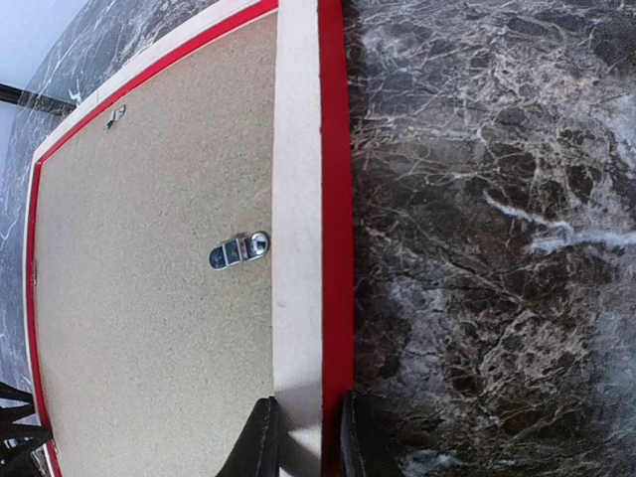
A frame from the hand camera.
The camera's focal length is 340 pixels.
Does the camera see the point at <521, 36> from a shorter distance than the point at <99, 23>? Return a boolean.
True
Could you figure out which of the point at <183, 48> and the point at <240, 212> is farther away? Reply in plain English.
The point at <183, 48> is further.
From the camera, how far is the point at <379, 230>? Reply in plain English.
Its depth is about 9.9 centimetres.
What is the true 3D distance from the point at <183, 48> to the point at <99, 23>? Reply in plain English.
Around 24.0 centimetres, point to point.
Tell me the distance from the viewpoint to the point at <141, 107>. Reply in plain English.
It's about 15.6 centimetres away.
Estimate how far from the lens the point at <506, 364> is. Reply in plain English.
7.7 centimetres, roughly.
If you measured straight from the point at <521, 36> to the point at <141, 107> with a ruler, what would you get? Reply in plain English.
Approximately 17.3 centimetres.
